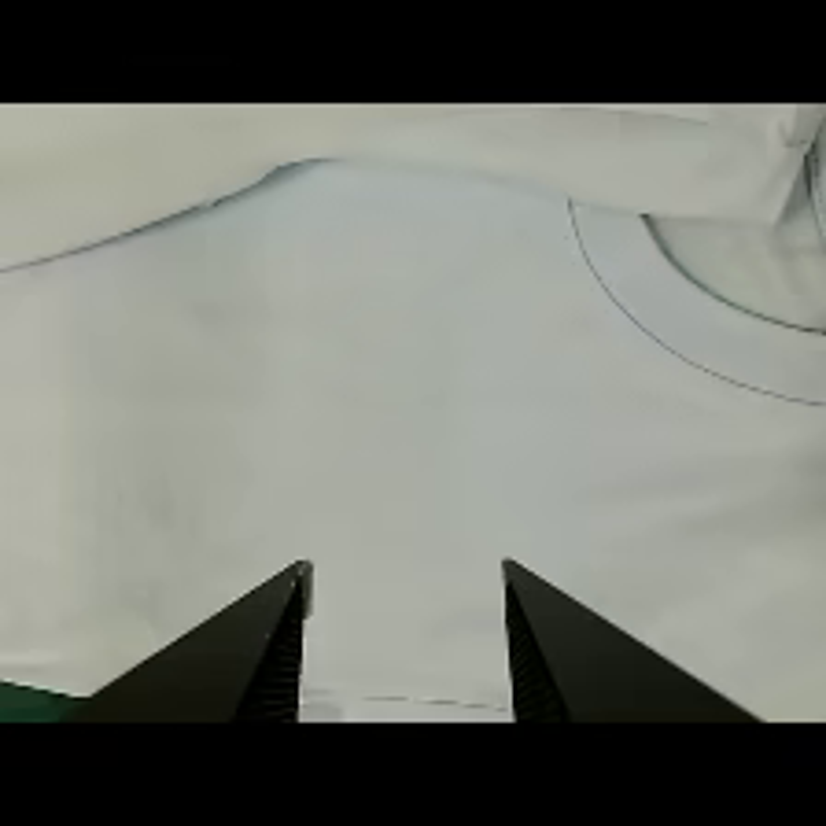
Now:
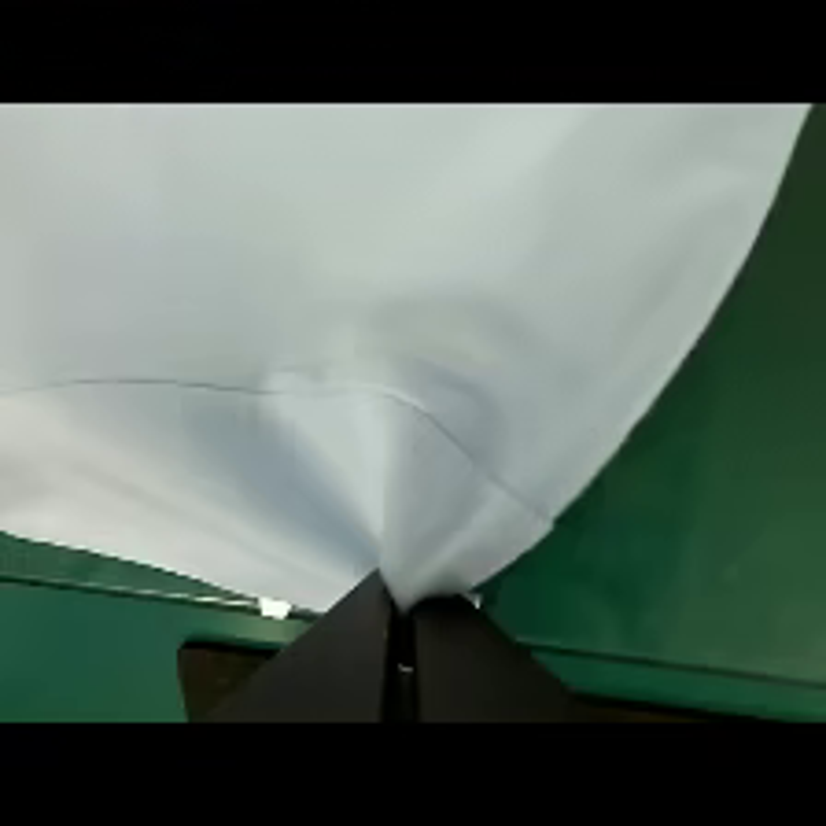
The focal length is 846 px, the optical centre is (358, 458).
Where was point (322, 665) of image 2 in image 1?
on the gripper
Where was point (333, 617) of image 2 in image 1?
on the gripper
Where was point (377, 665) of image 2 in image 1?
on the gripper
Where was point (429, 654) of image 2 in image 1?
on the gripper
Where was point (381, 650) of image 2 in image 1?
on the gripper
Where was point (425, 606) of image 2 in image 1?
on the gripper
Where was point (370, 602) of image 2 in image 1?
on the gripper
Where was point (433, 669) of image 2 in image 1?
on the gripper
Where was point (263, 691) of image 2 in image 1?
on the gripper
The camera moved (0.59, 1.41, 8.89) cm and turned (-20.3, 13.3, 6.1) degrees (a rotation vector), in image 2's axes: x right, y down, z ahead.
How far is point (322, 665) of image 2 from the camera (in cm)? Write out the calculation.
Match in image 1: it moves with the camera, so can't triangulate
Depth ≈ 11.9 cm
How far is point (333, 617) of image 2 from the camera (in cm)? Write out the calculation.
Match in image 1: it moves with the camera, so can't triangulate
Depth ≈ 13.7 cm
